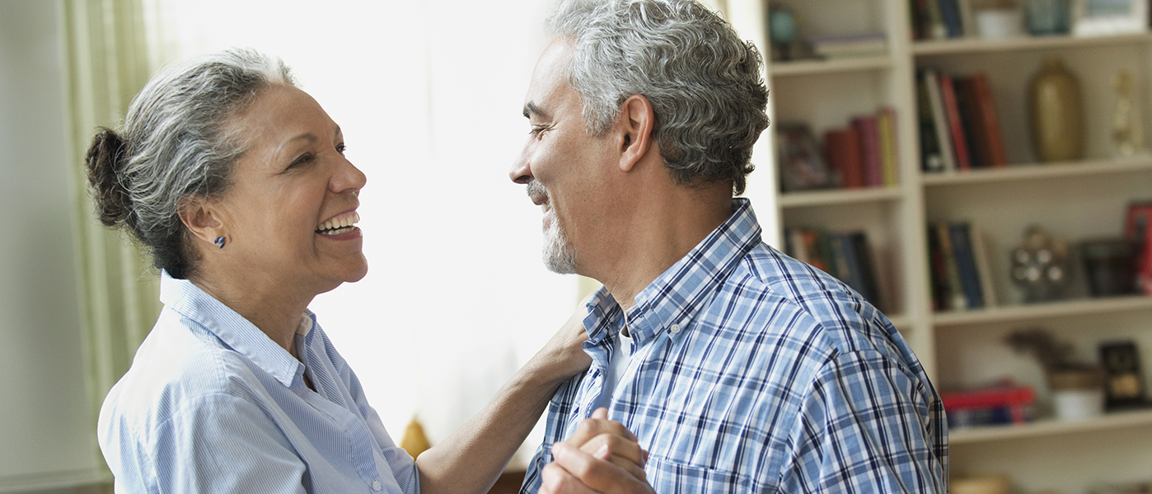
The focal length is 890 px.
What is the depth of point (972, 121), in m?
3.305
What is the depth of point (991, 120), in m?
3.301
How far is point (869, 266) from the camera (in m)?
3.287
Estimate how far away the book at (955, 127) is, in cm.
327.0
